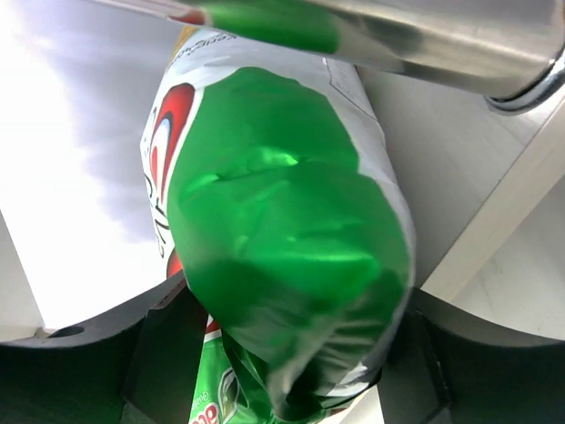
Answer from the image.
Find the depth of the bag at <285, 260>. Round it. Write numbers in words.
Three inches.
Camera-to-pixel <518, 192> range? Round it. Write numbers in words.
Four inches.
Is pixel <62, 55> in front of pixel <494, 48>, as seen from the camera? Write 1 for yes and 0 for no.
0
